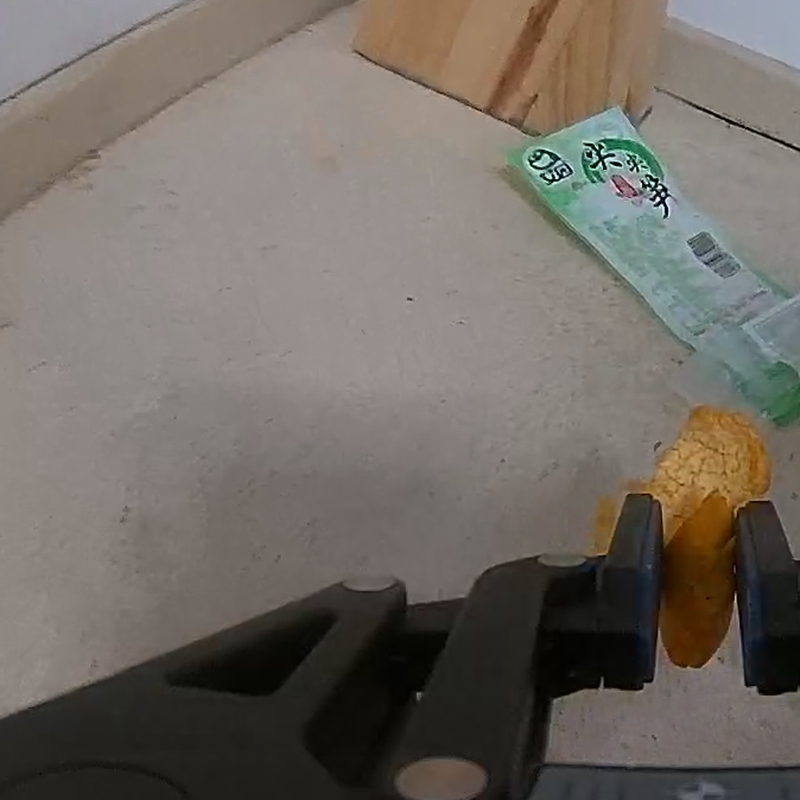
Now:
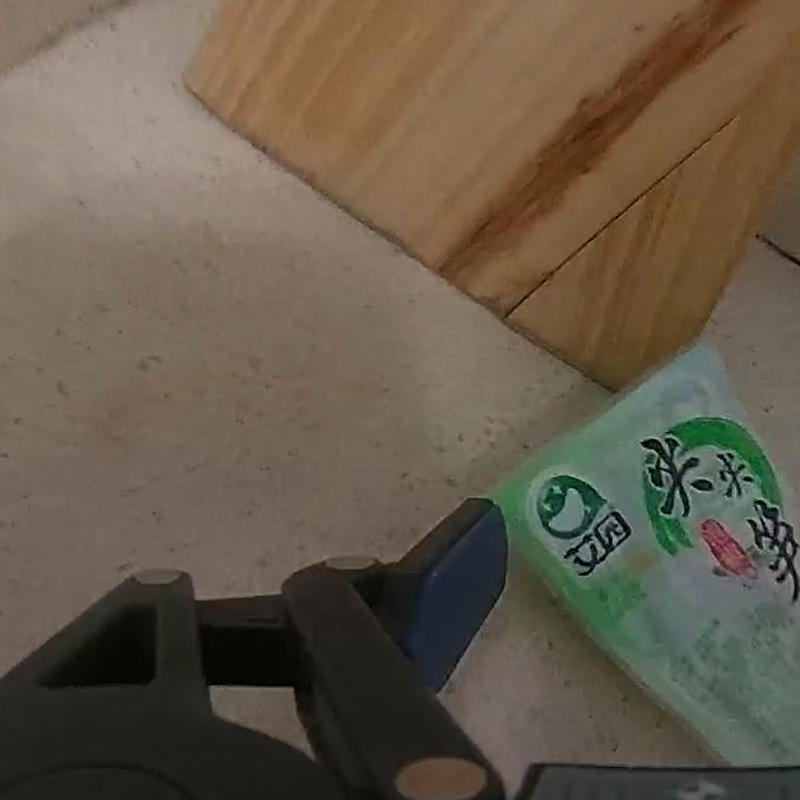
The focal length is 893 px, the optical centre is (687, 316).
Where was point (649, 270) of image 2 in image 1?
[577, 83]
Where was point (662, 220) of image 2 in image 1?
[576, 56]
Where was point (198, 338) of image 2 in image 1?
[371, 135]
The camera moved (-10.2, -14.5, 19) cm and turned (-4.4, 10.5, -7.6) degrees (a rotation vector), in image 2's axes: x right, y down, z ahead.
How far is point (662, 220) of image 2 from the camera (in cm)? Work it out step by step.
Match in image 1: (576, 56)
Lens distortion: too large to triangulate
Depth by eye ≈ 19.6 cm
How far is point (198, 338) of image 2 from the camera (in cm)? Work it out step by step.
Match in image 1: (371, 135)
Lens distortion: too large to triangulate
Depth by eye ≈ 17.0 cm
